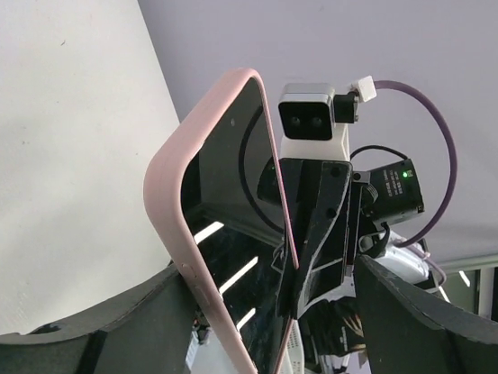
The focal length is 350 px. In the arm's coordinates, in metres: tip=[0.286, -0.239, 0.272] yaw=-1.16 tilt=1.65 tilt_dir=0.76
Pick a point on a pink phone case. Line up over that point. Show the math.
Pink phone case: pixel (163, 180)
Spot straight below the gripper: (248, 266)
Gap right in the image ≈ -0.057 m
Gap up in the image ≈ -0.036 m (as if seen from straight overhead; perspective puts the point's pixel above the landing spot)
Image right, in the arm's axes = (cos(yaw), sin(yaw)) = (cos(-1.16), sin(-1.16)) = (0.399, -0.917)
Image up, in the arm's axes = (-sin(yaw), cos(yaw)) = (0.917, 0.399)
Move = gap right × image right + gap up × image up = -0.057 × (0.399, -0.917) + (-0.036) × (0.917, 0.399) = (-0.056, 0.038) m
New position = tip + move = (0.286, -0.239) + (-0.056, 0.038) = (0.230, -0.201) m
Distance to move = √((-0.056)² + 0.038²) = 0.068 m
Lined up to begin with (within 0.02 m)? 0.068 ≥ 0.02, so no
